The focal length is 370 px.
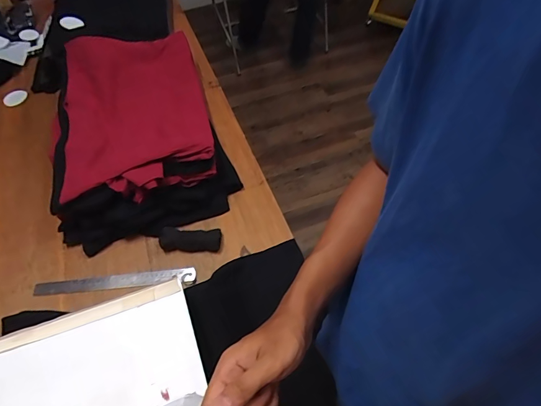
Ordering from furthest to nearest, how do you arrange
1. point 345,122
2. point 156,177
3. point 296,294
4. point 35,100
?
point 345,122 → point 35,100 → point 156,177 → point 296,294

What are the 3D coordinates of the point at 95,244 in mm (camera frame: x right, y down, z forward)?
(-373, 90, 801)

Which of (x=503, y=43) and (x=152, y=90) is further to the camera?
(x=152, y=90)

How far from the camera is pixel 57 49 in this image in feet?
3.387

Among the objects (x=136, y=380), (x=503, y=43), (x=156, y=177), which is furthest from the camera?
(x=156, y=177)

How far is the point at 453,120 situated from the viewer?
30.0 cm

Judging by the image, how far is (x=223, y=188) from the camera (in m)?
0.854

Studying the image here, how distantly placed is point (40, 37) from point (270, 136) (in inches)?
43.90

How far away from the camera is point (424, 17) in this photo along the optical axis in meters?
0.306

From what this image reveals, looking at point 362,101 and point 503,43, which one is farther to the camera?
point 362,101

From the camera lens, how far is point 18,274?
2.504ft

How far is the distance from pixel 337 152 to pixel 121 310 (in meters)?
1.594

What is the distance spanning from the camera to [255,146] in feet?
6.507

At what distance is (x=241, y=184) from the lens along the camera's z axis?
88.2cm

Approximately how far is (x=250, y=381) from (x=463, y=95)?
0.973ft

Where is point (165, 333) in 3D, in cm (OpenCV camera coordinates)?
(-15.2, 18.8, 54.2)

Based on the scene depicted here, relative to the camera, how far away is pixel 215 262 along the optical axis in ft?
2.562

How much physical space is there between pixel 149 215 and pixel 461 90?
2.149 ft

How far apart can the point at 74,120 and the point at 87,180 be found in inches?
9.05

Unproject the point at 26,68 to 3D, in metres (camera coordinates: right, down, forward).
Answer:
(-0.732, -0.404, 1.126)

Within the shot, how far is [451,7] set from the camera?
279 mm

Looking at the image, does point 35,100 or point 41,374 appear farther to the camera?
point 35,100

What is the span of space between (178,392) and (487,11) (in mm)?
527
